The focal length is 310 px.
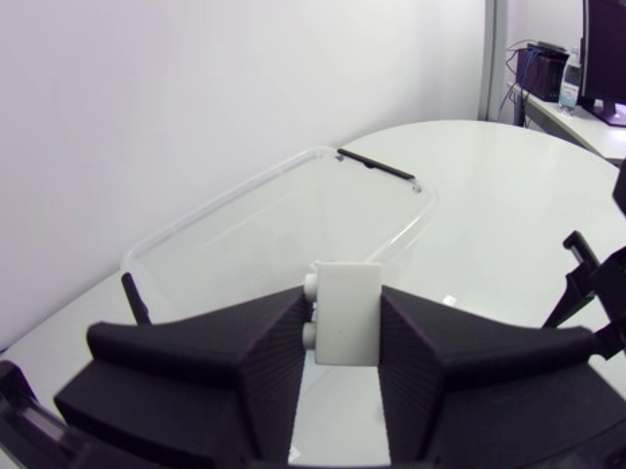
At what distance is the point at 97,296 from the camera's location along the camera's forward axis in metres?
0.472

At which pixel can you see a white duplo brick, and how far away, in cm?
(346,311), 9.3 cm

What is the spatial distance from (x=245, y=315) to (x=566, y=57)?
1.494 meters

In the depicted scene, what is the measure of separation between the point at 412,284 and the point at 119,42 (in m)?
0.600

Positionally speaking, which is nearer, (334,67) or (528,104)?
(334,67)

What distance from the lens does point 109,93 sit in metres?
0.385

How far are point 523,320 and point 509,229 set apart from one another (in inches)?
7.57

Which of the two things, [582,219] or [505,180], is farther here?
[505,180]

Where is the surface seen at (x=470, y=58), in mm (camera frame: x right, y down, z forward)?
(653, -737, 1001)

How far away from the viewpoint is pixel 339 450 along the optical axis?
263 millimetres

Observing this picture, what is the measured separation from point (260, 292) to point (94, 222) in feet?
1.157

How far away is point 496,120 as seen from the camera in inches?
31.84

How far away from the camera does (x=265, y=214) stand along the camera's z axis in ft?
1.196

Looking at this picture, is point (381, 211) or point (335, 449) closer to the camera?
point (335, 449)

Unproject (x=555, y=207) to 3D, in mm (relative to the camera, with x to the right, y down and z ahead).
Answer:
(487, -45, 473)

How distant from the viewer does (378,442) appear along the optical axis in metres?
0.263

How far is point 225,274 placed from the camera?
35.7 cm

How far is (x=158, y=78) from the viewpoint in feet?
1.409
